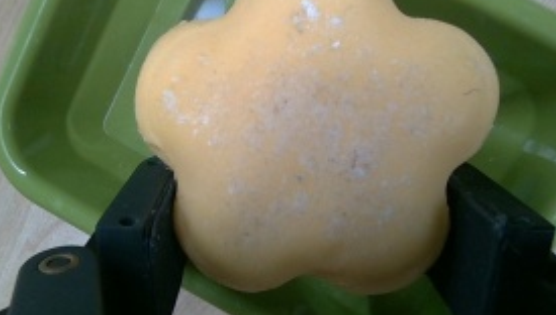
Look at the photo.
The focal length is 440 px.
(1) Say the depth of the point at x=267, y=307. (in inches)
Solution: 4.0 inches from the camera.
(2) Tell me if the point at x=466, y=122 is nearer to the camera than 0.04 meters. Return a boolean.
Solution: false
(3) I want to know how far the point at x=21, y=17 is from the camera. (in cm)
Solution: I'd say 13.4 centimeters.
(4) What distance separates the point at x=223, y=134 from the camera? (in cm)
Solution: 7.6 centimeters, roughly.
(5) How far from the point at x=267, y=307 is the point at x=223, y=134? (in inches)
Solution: Close to 1.9 inches.
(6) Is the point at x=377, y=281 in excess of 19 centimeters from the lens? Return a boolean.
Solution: false
